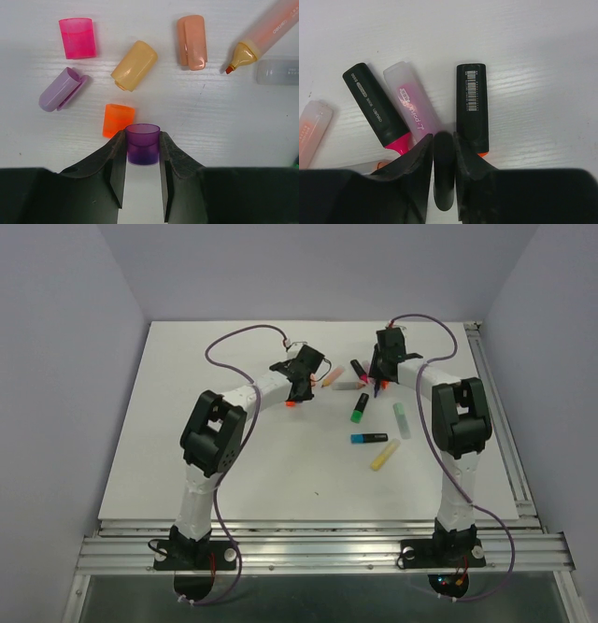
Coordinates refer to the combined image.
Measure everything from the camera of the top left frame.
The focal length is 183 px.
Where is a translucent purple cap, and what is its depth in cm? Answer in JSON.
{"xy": [142, 149], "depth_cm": 14.7}
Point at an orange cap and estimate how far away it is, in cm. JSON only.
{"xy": [118, 120], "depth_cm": 16.9}
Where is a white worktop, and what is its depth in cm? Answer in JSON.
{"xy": [220, 126], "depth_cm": 18.5}
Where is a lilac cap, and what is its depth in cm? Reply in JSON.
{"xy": [59, 89], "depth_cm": 15.3}
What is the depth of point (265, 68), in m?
0.162
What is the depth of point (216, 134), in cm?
18.7
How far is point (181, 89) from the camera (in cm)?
17.5
